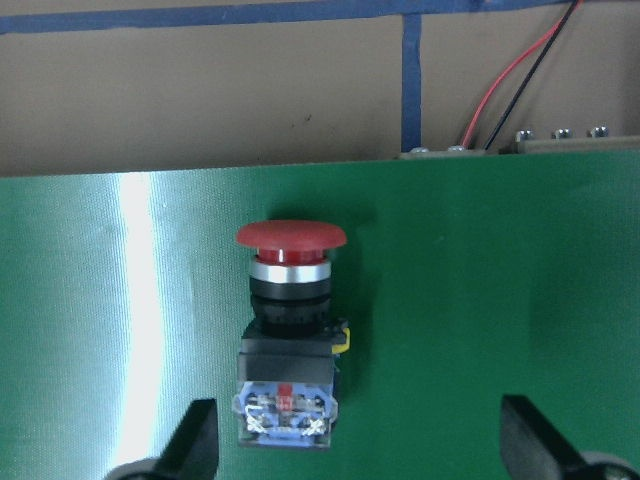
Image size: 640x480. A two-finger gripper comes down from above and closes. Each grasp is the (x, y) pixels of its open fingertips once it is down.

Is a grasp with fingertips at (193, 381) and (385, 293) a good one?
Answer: Yes

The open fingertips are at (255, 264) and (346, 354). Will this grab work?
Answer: No

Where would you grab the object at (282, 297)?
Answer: [[223, 326], [376, 326]]

